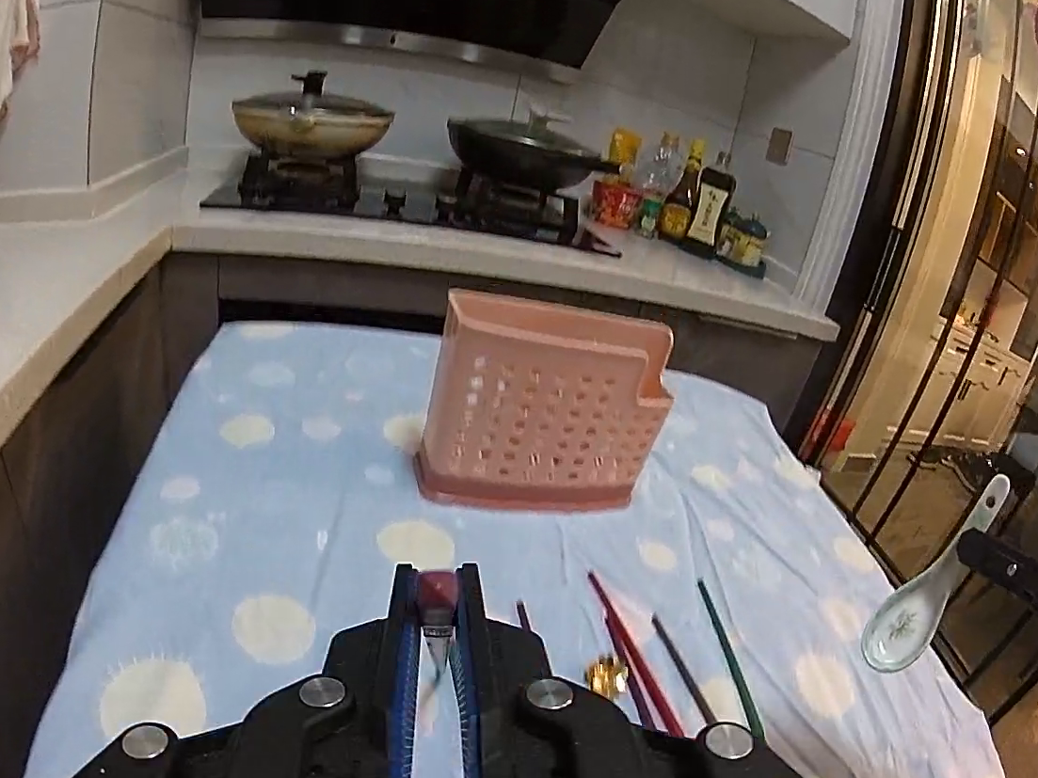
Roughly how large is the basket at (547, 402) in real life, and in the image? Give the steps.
Real size ≈ 15.9 cm
Edges: (530, 509), (565, 308)
Size in pixels = sqrt((565 - 530)^2 + (509 - 308)^2) = 204 px
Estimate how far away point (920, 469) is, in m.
2.361
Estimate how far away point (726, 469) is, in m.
0.557
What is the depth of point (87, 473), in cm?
57.8
